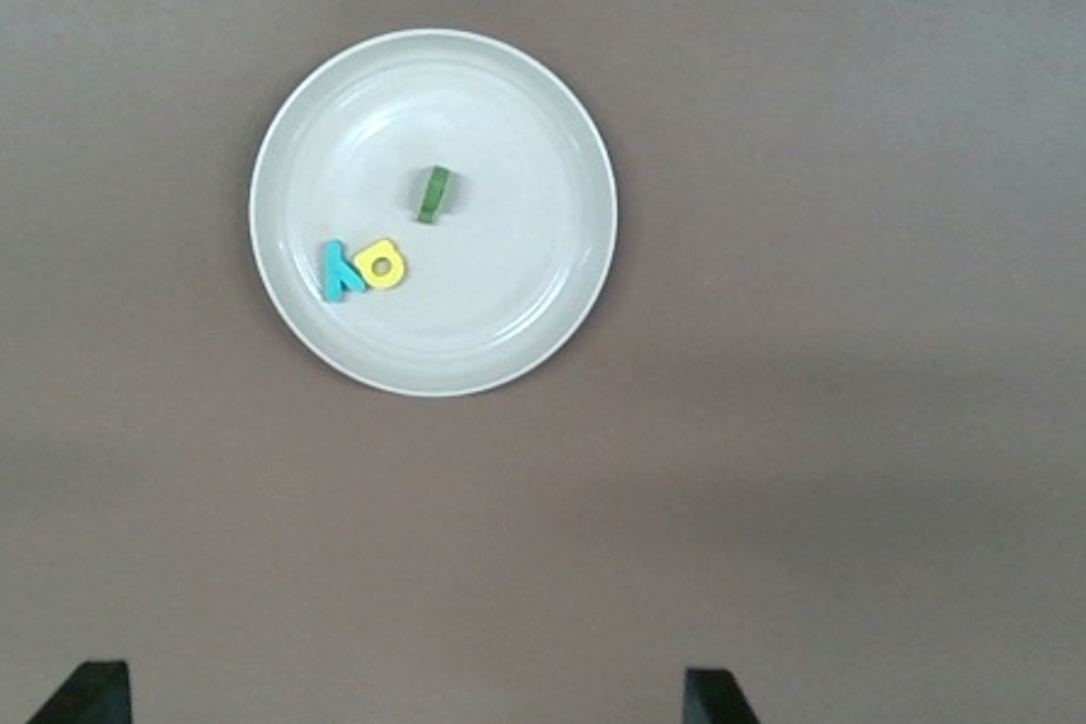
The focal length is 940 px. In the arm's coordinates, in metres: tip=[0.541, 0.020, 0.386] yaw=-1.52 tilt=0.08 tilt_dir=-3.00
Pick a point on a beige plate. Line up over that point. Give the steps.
Beige plate: at (436, 212)
Going straight down, the gripper lands at: (446, 316)
Error right in the image: about -0.005 m
Error up in the image: about 0.059 m
Image right, in the arm's axes = (cos(yaw), sin(yaw)) = (cos(-1.52), sin(-1.52)) = (0.051, -0.999)
Image up, in the arm's axes = (-sin(yaw), cos(yaw)) = (0.999, 0.051)
Move = error right * image right + error up * image up = -0.005 * (0.051, -0.999) + 0.059 * (0.999, 0.051) = (0.059, 0.008) m
Target = tip + move = (0.541, 0.020) + (0.059, 0.008) = (0.600, 0.028) m
Distance to move = sqrt(0.059^2 + 0.008^2) = 0.060 m
Lined up already (within 0.02 m)? 0.060 >= 0.02, so no
